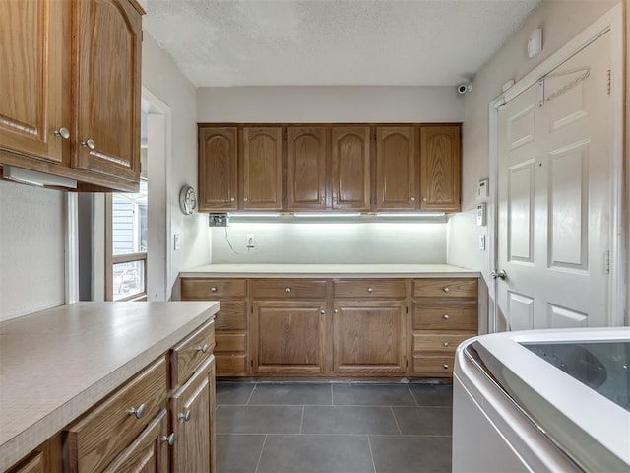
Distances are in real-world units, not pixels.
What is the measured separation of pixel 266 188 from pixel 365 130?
3.34 ft

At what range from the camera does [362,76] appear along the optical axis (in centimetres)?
265

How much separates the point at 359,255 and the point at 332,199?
0.66 metres

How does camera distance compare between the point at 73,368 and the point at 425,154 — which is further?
the point at 425,154

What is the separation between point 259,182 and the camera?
9.20 feet

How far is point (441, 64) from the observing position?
246 centimetres

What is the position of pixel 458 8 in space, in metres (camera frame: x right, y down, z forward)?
(0.84, -1.33, 1.85)

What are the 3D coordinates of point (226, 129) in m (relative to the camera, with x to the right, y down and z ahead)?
(-0.79, -0.95, 2.83)

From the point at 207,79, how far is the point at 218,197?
100 cm

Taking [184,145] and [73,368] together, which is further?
[184,145]

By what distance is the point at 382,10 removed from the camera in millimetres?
1867

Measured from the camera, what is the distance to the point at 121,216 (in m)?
3.35

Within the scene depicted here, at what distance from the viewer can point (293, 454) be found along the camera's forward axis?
5.65ft

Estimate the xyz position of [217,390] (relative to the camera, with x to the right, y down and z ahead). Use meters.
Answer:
(-0.75, 1.18, 2.43)

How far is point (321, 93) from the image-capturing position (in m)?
2.83

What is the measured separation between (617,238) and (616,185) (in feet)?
0.71

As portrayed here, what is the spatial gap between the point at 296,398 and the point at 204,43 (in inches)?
102

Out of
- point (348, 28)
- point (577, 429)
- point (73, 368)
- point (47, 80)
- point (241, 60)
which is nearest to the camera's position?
point (577, 429)

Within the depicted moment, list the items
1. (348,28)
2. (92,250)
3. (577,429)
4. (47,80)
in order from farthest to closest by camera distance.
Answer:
(348,28) > (92,250) > (47,80) > (577,429)

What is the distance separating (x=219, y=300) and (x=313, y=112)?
180 centimetres

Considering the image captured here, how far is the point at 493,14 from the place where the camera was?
6.20ft

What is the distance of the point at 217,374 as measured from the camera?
2494mm
